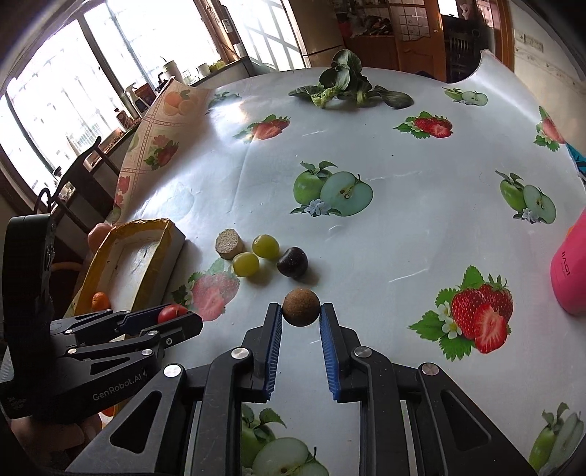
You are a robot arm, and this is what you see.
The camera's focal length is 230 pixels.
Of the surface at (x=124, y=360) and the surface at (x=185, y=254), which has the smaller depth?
The surface at (x=124, y=360).
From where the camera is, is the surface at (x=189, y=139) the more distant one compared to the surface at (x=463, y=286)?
Yes.
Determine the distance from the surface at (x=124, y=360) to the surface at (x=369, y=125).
36.7 cm.
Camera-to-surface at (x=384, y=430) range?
4.1 cm.
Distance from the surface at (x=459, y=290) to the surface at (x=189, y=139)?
50.6 cm.
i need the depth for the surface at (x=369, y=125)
27.8 cm.
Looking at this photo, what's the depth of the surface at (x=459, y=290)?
14.6 cm.
